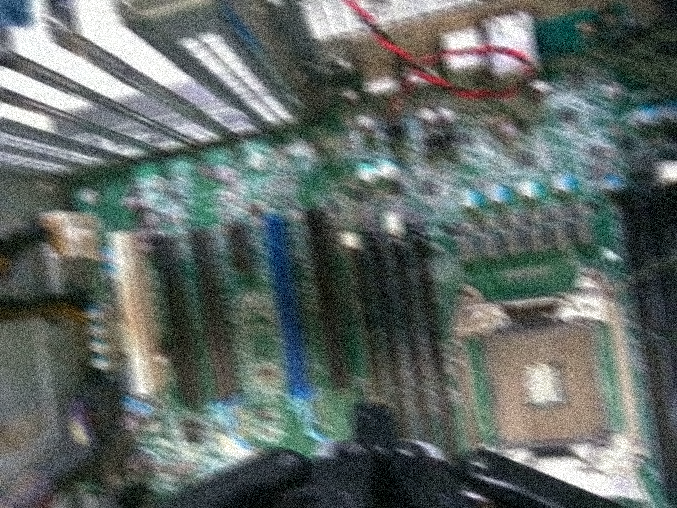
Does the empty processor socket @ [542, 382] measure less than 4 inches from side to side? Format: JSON {"result": true}
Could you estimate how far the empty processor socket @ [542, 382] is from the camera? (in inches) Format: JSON {"result_in": 7.8}
